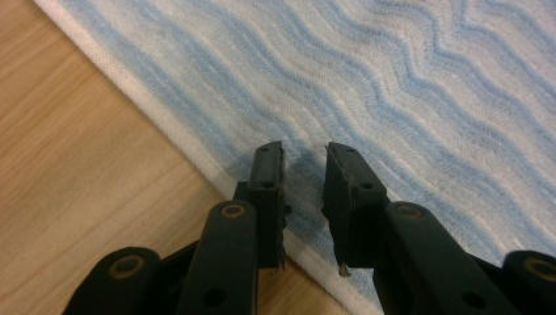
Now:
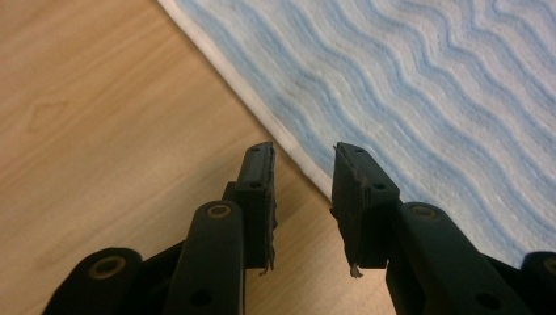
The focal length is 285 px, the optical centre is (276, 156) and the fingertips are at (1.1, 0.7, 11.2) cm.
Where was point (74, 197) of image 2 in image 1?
out of view
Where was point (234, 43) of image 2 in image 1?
[167, 81]
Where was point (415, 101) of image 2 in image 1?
[401, 128]
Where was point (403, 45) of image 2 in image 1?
[381, 58]
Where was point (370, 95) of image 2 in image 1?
[345, 128]
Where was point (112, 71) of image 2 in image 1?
[1, 100]
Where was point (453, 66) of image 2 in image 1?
[443, 77]
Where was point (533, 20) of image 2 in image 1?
[531, 9]
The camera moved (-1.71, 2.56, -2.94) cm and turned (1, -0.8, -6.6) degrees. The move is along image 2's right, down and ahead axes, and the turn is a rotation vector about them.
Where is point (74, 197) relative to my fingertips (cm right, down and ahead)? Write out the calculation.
In image 1: out of view, so can't triangulate
Depth by eye: about 13.0 cm
Right of the camera: about -9.4 cm
Down from the camera: about 1.9 cm
From the fingertips = (right, down, depth) - fingertips = (-9.4, 1.9, 13.0) - (1.1, 0.7, 11.2) = (-10.5, 1.2, 1.8) cm
Would the fingertips close on that exact spot? no
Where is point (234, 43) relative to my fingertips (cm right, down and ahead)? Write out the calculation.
In image 1: (167, 81)
Lens distortion: small
With the camera's turn undone = (167, 81) rotated by (-1, 0.8, 6.6) degrees = (181, 75)
Shift in x = 181 - 234 = -53 px
Pixels from centre = 181 - 276 = -95 px
Depth = (focal length * move right - pixels from centre * move ahead) / shift = (285 * (-1.71) - (-95) * (-2.94)) / (-53) = (-487.35 - 279.3) / (-53) = -766.65 / (-53) = 14.5 cm
Right of the camera = (x - centre x) * depth / focal length = (234 - 276) * 14.5 / 285 = -2.1 cm
Down from the camera = (y - centre y) * depth / focal length = (43 - 156) * 14.5 / 285 = -5.7 cm
From the fingertips = (right, down, depth) - fingertips = (-2.1, -5.7, 14.5) - (1.1, 0.7, 11.2) = (-3.2, -6.4, 3.3) cm
Would the fingertips close on that exact spot? no
